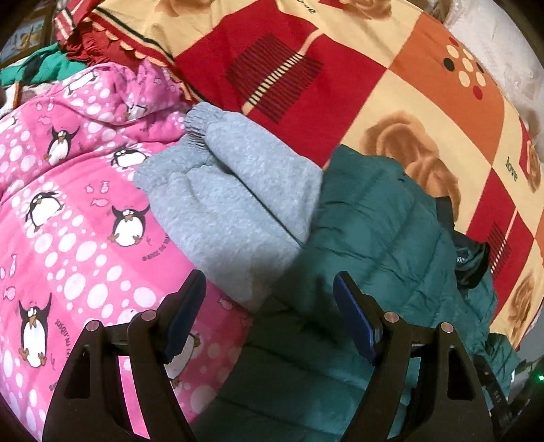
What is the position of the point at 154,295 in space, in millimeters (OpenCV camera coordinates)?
(-87, 56, 133)

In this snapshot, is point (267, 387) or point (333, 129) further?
point (333, 129)

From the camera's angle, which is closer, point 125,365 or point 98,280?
point 125,365

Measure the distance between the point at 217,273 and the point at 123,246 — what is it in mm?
88

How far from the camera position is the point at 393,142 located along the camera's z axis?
25.7 cm

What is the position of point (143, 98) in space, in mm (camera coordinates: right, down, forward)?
(-167, -162, 205)

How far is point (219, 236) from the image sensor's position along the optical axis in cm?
18.0

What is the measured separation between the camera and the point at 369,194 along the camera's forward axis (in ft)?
0.595

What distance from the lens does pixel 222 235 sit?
0.182 m

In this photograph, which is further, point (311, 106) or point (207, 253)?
point (311, 106)

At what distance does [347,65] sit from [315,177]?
20.9 centimetres

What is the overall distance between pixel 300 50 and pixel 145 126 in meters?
0.265

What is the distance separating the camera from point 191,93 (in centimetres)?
23.8

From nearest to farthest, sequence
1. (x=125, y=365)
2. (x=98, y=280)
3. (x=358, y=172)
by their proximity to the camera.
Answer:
(x=125, y=365) → (x=98, y=280) → (x=358, y=172)

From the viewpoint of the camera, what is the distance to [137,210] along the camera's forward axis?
18.2cm

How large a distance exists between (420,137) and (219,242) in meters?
0.318

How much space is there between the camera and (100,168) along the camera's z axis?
0.189 m

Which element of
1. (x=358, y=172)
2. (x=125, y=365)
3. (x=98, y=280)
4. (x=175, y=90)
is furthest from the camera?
(x=175, y=90)

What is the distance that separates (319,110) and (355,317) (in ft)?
0.901

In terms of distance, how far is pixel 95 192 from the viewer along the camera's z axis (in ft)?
0.549

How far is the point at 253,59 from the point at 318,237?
10.65 inches

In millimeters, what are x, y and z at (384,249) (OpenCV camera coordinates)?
(98, 24, 165)

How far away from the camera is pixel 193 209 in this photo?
18.2cm
